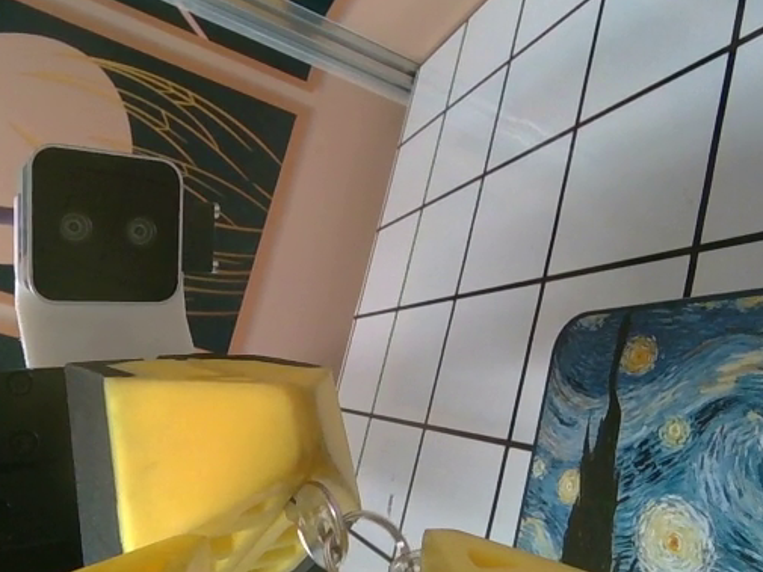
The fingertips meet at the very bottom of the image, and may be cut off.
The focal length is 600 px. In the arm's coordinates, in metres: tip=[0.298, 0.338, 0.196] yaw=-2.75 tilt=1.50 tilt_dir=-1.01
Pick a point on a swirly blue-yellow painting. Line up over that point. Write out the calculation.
Swirly blue-yellow painting: pixel (657, 488)
Where the gripper would land: (327, 565)
Offset right in the image ≈ -0.006 m, after correcting for the viewing angle (in raw pixels, the point is right of the landing spot)
Offset up in the image ≈ 0.052 m
Image right, in the arm's axes = (cos(yaw), sin(yaw)) = (cos(-2.75), sin(-2.75)) = (-0.924, -0.382)
Image up, in the arm's axes = (-sin(yaw), cos(yaw)) = (0.382, -0.924)
Move = offset right * image right + offset up * image up = -0.006 * (-0.924, -0.382) + 0.052 * (0.382, -0.924) = (0.025, -0.046) m
New position = tip + move = (0.298, 0.338) + (0.025, -0.046) = (0.323, 0.292) m
Distance to move = sqrt(0.025^2 + (-0.046)^2) = 0.052 m
Lined up to begin with (within 0.02 m)? 0.052 >= 0.02, so no
